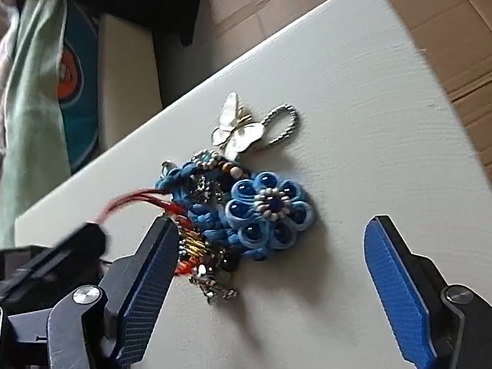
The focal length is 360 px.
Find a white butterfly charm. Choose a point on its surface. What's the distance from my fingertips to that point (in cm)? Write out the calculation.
Where the fingertips would meet: at (272, 231), depth ≈ 12.9 cm
White butterfly charm: at (236, 132), depth ≈ 19.9 cm
Forward = object depth − fingertip depth = 19.9 − 12.9 = 7.0 cm
Right of the fingertips ≈ -2.0 cm
Down from the fingertips ≈ -3.6 cm
Total distance = √(forward² + right² + down²) = √(7.0² + (-2.0)² + (-3.6)²) = 8.1 cm
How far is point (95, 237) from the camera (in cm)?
15.8
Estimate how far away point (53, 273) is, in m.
0.130
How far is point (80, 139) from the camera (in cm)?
55.0
